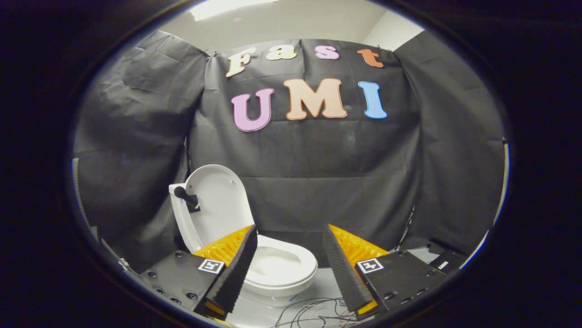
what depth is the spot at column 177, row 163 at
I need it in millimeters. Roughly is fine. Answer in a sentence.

The depth of the spot at column 177, row 163 is 763 mm.

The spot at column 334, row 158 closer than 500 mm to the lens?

No.

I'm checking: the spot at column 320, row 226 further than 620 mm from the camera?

Yes.

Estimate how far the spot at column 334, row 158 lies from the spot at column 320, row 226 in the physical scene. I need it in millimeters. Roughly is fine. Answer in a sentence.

The spot at column 320, row 226 and the spot at column 334, row 158 sit about 456 mm from each other.

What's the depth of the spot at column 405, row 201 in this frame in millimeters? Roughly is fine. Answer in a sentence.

By my estimate, the spot at column 405, row 201 is 714 mm from the camera.

